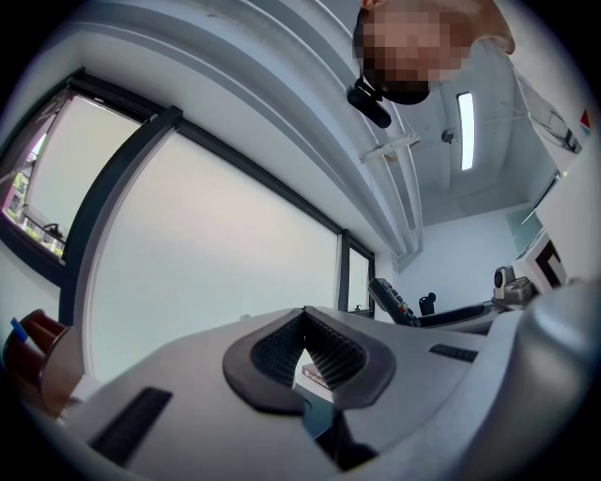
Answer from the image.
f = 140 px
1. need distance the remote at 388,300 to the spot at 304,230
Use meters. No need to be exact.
1.01 m.
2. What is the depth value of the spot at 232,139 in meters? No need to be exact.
0.65 m.
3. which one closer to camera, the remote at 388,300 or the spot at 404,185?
The remote at 388,300.
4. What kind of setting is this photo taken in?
An indoor room with large windows
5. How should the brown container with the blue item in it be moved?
Keep it upright so nothing falls out
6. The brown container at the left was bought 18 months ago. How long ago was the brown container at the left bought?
It was bought 18 months ago.
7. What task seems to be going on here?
The exact task isn't clear, but a person is nearby while a gripper is held with its jaws facing up into the room.
